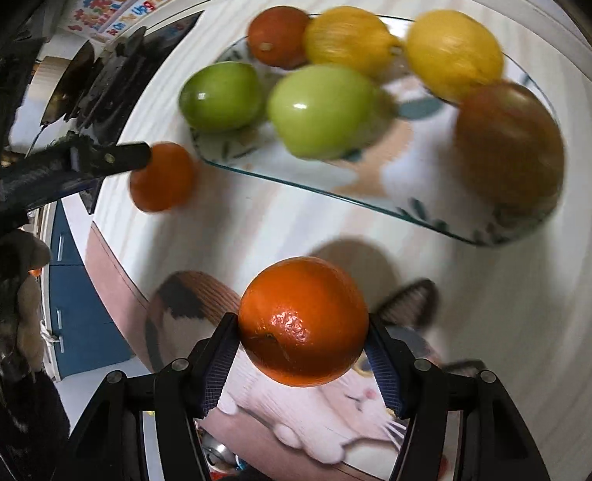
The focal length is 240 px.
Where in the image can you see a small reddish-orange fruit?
(279, 34)

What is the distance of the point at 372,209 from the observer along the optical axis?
0.420 feet

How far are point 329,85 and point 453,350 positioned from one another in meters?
0.15

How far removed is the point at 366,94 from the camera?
0.09 m

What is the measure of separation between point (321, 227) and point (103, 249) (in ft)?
1.01

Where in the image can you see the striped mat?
[496,302]

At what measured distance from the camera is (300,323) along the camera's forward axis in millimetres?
84

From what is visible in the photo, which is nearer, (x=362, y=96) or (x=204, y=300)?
(x=362, y=96)

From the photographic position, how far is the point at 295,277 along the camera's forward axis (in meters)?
0.09

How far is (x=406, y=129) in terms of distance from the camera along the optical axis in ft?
0.40

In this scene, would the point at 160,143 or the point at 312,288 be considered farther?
the point at 160,143

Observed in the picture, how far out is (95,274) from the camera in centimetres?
26.6

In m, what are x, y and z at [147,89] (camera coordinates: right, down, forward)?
(-0.221, -0.229, 0.256)

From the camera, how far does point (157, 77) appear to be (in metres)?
0.25

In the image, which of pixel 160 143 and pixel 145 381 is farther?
pixel 160 143

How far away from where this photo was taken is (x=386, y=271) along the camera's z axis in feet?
0.42

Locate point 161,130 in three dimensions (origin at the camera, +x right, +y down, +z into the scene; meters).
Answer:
(-0.152, -0.127, 0.221)

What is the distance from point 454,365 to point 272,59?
22.9 centimetres

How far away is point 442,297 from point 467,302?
0.053ft
